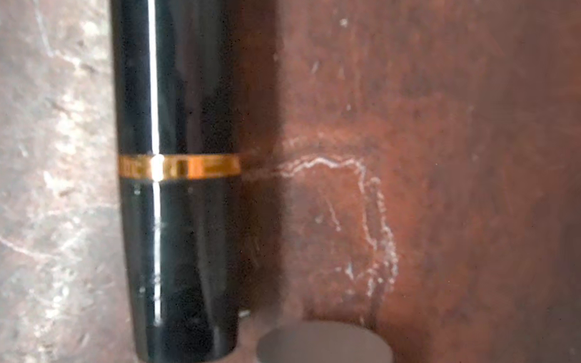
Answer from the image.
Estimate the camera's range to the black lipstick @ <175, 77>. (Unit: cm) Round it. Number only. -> 7
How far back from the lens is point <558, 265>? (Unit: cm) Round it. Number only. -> 9
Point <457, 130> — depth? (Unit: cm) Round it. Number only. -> 9
